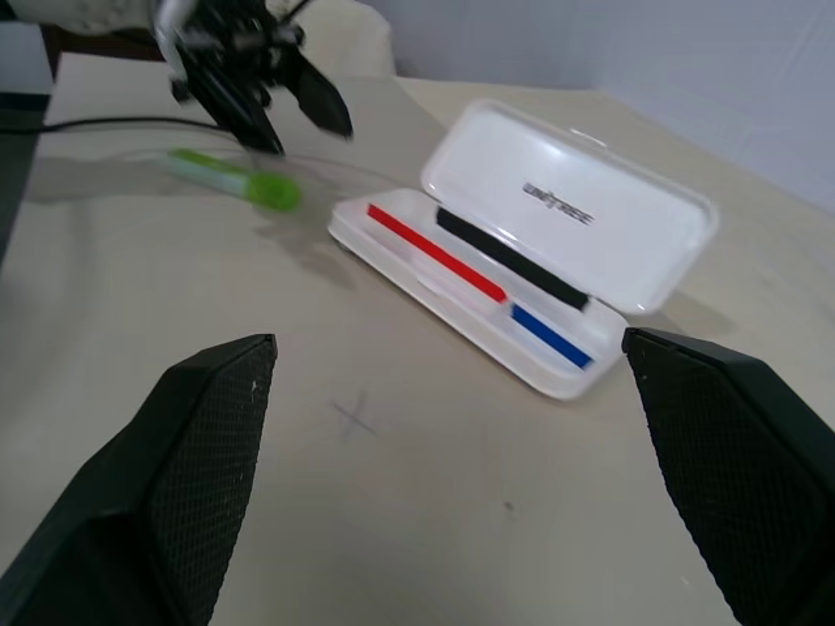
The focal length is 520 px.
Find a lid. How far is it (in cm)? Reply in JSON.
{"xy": [607, 224], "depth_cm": 32.7}
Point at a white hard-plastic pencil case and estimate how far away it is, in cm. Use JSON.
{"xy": [538, 238], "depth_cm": 34.6}
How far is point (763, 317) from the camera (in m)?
0.396
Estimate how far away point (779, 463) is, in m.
0.061
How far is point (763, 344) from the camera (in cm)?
36.4
